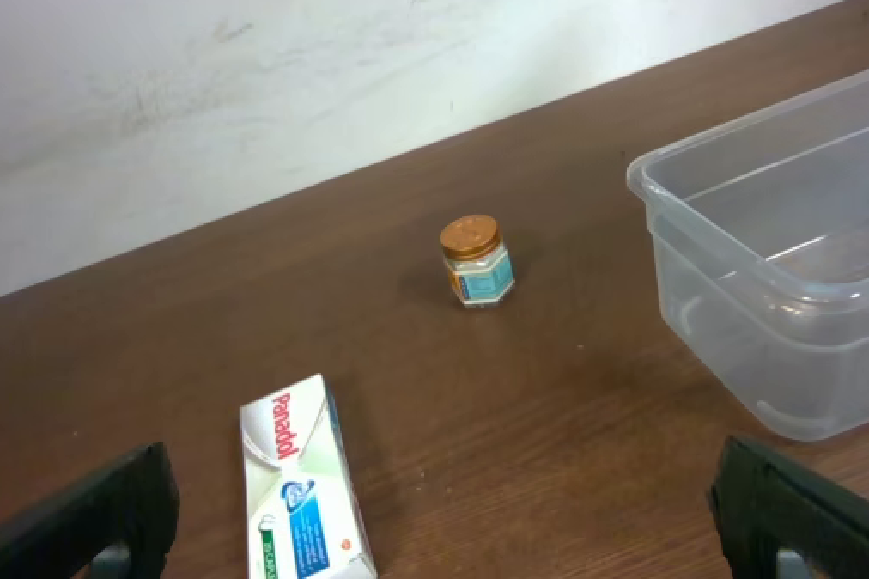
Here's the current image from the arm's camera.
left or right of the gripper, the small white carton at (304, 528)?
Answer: Left.
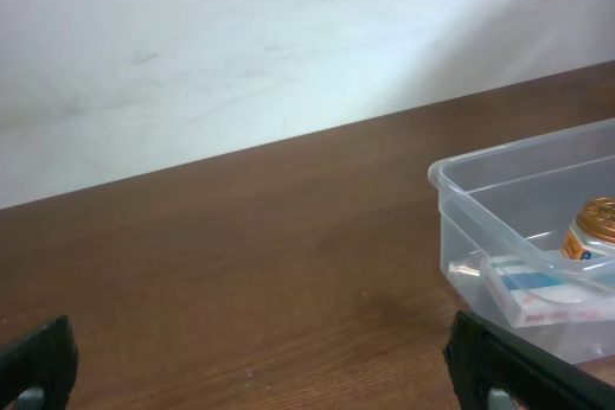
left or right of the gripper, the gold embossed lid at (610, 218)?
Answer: Right.
